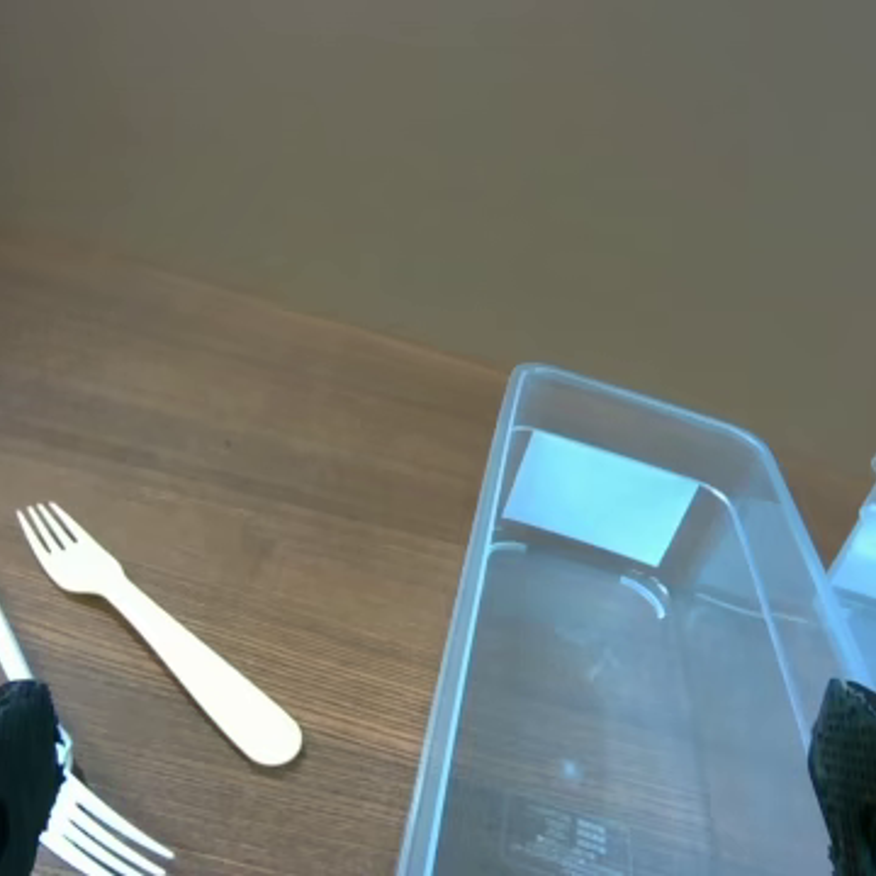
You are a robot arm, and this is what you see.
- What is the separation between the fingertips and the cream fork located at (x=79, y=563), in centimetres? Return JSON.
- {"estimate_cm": 28.1}
